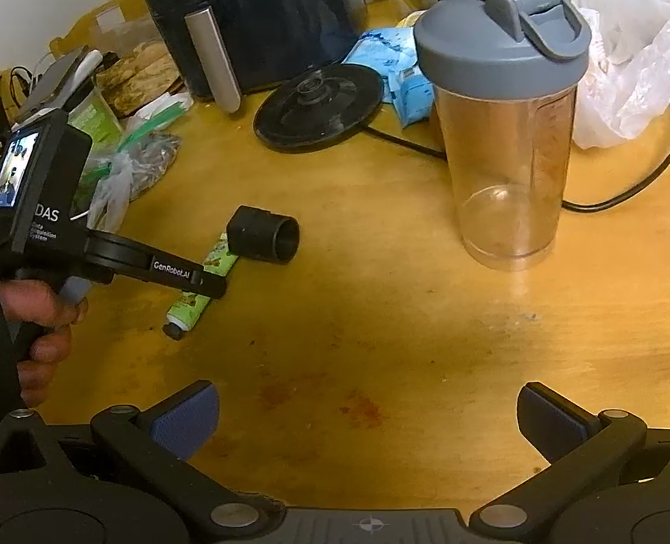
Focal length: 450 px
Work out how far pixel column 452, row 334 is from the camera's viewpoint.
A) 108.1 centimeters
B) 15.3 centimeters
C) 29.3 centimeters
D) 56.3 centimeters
C
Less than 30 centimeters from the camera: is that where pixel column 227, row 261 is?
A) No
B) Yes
A
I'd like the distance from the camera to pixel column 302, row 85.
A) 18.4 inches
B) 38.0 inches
A
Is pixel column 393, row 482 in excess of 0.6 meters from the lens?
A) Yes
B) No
B
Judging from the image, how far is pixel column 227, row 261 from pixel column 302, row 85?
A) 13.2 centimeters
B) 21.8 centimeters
B
